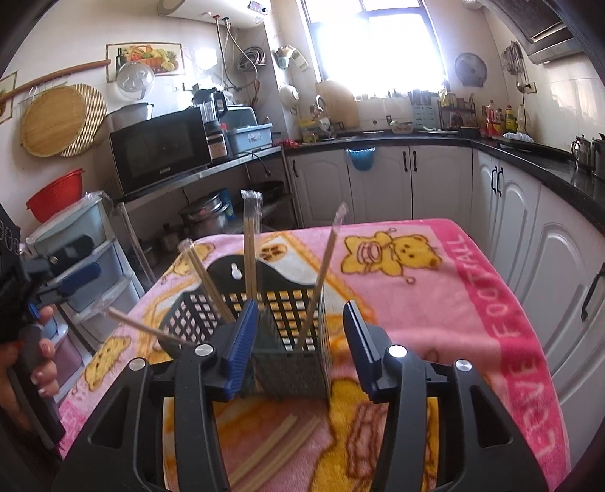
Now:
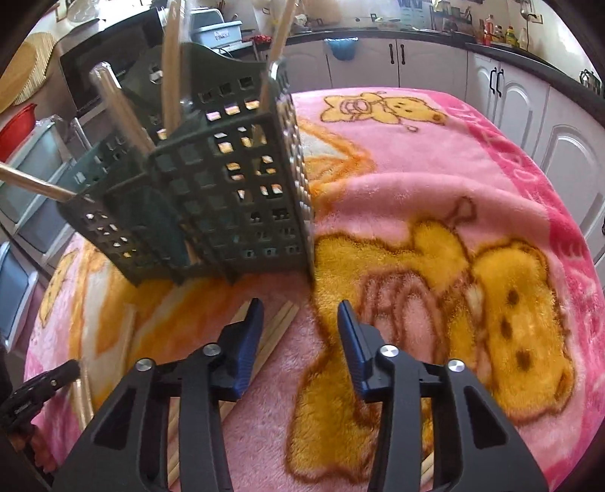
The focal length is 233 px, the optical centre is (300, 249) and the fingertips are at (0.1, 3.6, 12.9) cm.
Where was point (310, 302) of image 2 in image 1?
[326, 416]
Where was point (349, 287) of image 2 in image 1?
[349, 410]
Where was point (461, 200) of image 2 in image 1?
[430, 353]
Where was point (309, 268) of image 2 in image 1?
[327, 397]
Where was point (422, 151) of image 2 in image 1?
[414, 307]
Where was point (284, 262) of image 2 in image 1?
[314, 394]
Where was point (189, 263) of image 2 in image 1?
[255, 390]
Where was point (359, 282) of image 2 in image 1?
[355, 407]
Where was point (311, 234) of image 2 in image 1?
[329, 377]
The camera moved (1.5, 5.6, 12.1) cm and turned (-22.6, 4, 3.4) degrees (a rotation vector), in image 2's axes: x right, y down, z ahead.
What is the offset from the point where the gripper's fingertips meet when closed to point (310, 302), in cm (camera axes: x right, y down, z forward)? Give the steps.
In image 1: (326, 416)
Lens distortion: too large to triangulate
Depth ≈ 14.1 cm
Right of the camera = (x - centre x) * depth / focal length = (310 - 300) * 14.1 / 233 = 0.6 cm
Down from the camera = (y - centre y) * depth / focal length = (302 - 249) * 14.1 / 233 = 3.2 cm
From the fingertips = (right, down, depth) - fingertips = (0.6, 3.2, 14.1) - (0.1, 3.6, 12.9) = (0.5, -0.4, 1.2) cm
Is that point where the fingertips would close? maybe
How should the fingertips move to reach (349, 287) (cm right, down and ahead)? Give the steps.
In image 1: (349, 410)
Lens distortion: too large to triangulate
Depth ≈ 14.1 cm
Right of the camera = (x - centre x) * depth / focal length = (349 - 300) * 14.1 / 233 = 3.0 cm
Down from the camera = (y - centre y) * depth / focal length = (287 - 249) * 14.1 / 233 = 2.3 cm
From the fingertips = (right, down, depth) - fingertips = (3.0, 2.3, 14.1) - (0.1, 3.6, 12.9) = (2.9, -1.3, 1.2) cm
Is that point where the fingertips would close? maybe
